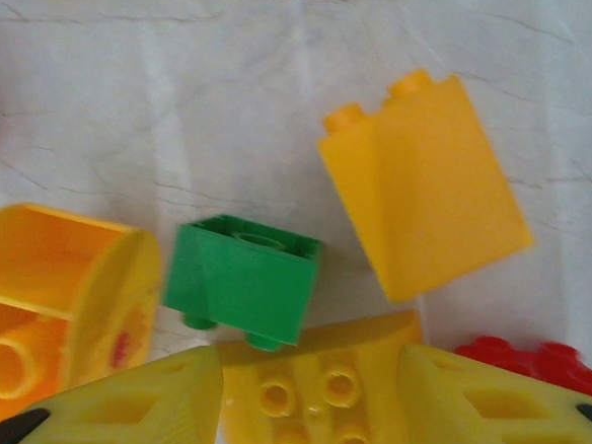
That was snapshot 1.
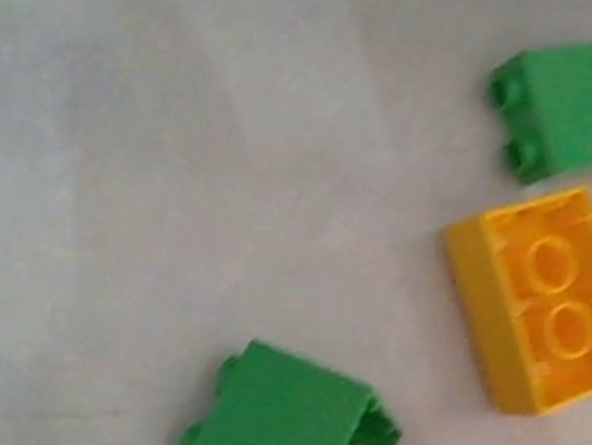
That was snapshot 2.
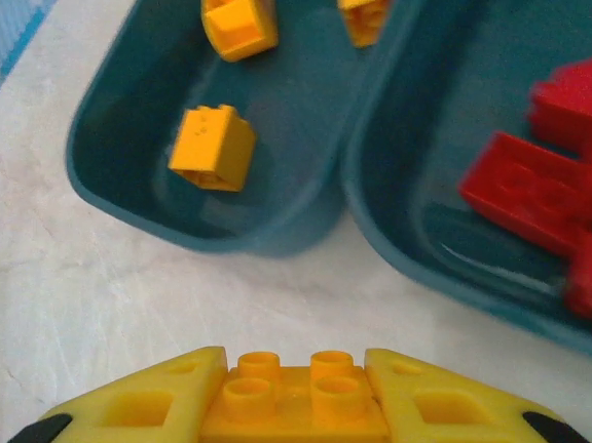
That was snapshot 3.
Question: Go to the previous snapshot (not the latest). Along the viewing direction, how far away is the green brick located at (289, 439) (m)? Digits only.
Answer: 0.168

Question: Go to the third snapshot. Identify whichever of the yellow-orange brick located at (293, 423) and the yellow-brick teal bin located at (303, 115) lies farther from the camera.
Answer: yellow-brick teal bin

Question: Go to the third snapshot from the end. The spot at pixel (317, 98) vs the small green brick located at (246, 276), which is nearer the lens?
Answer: small green brick located at (246, 276)

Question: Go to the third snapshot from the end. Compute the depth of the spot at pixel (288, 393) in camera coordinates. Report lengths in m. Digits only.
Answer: 0.102

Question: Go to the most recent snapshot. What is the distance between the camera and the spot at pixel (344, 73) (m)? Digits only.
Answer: 0.245

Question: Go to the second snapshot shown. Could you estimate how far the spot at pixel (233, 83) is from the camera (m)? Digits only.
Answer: 0.206

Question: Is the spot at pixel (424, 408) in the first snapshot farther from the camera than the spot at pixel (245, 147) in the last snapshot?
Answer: No

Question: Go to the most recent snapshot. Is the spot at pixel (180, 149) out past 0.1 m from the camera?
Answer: Yes

